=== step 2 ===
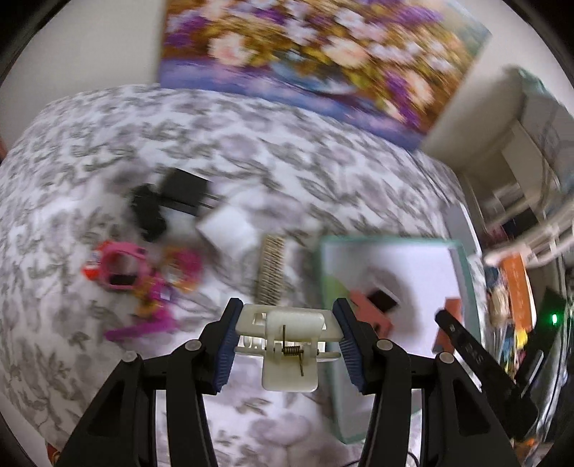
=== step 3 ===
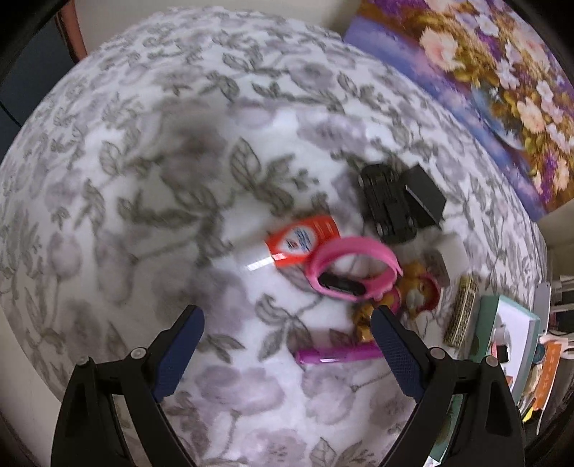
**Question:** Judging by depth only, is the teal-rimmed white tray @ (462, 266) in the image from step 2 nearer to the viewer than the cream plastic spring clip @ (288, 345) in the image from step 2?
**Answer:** No

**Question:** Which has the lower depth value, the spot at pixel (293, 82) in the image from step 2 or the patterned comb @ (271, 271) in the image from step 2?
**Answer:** The patterned comb @ (271, 271) in the image from step 2

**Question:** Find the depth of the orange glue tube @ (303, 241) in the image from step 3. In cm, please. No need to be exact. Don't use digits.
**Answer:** Fifteen centimetres

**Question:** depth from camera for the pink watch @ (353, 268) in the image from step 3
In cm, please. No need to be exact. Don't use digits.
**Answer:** Seventeen centimetres

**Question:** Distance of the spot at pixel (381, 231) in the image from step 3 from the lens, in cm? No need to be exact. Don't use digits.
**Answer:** Sixteen centimetres

